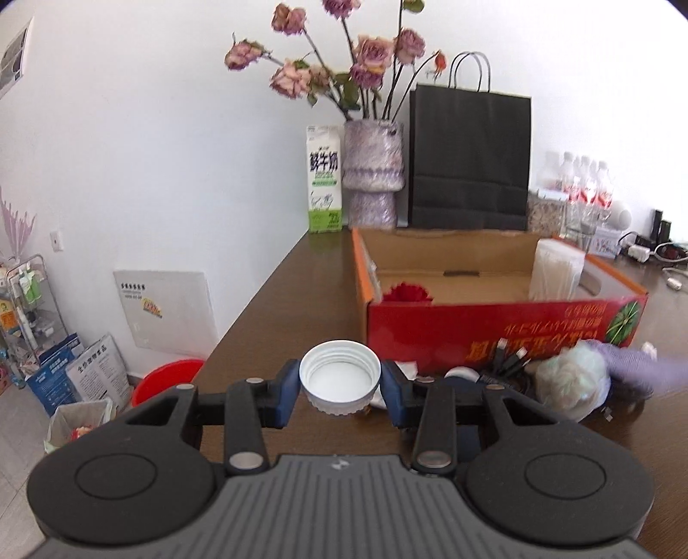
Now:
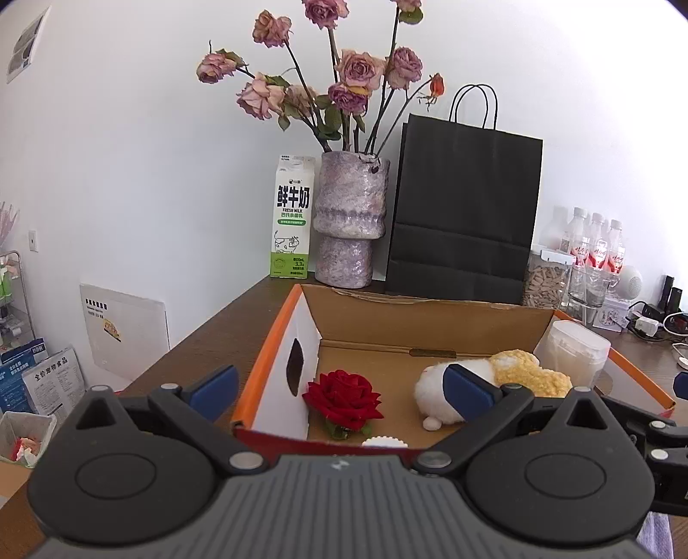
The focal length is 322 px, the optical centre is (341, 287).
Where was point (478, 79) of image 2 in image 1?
[472, 49]
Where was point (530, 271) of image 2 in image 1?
[530, 208]
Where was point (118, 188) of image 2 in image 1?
[144, 175]
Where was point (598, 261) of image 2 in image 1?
[589, 197]
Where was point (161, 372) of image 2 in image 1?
[256, 309]
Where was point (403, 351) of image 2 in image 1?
[439, 273]
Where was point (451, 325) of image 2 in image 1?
[473, 250]
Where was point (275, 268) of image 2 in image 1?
[313, 224]
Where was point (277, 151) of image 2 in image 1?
[304, 124]
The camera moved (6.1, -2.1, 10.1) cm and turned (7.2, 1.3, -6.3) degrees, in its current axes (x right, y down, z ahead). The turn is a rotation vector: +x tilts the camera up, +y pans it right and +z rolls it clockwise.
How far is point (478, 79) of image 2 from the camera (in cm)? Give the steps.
Same point in image 1: (472, 49)
Lens distortion: too large to triangulate
Estimated depth ≈ 52.8 cm
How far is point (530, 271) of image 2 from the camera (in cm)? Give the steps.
Same point in image 1: (530, 208)
Lens distortion: too large to triangulate
Estimated depth ≈ 52.5 cm
